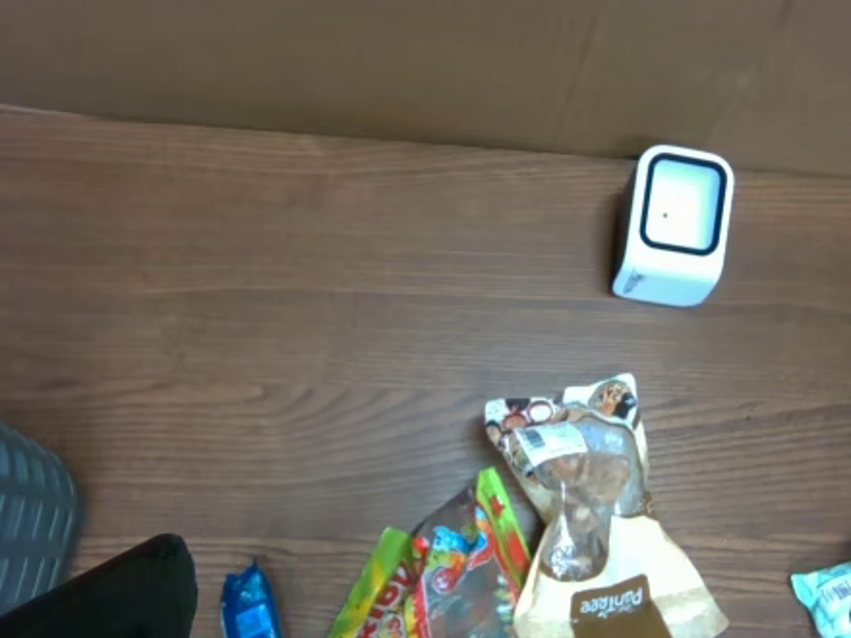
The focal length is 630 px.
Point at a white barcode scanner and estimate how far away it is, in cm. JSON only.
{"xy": [675, 221], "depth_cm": 55.1}
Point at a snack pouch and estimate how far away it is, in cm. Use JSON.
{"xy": [616, 600], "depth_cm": 47.5}
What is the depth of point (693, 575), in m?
0.50
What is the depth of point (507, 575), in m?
0.46
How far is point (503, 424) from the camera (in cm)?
48.5
